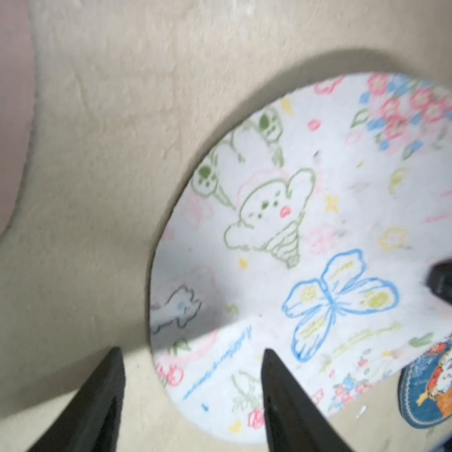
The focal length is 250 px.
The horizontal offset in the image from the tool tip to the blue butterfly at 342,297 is 3in right.
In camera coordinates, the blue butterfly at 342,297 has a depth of 5in.
